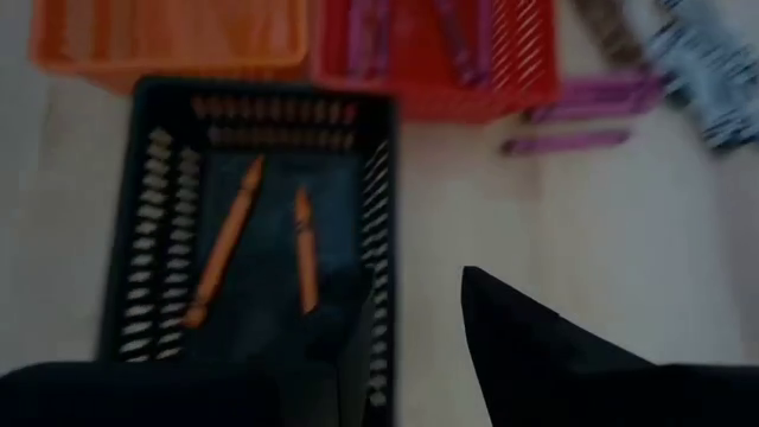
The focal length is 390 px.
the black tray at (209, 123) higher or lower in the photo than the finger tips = higher
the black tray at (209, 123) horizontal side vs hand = left
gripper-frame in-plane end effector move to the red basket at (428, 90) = right: 0.008 m / up: 0.048 m
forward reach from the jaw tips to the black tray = 0.094 m
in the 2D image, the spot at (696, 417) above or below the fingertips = below
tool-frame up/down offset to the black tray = up: 0.032 m
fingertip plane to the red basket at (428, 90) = 0.080 m
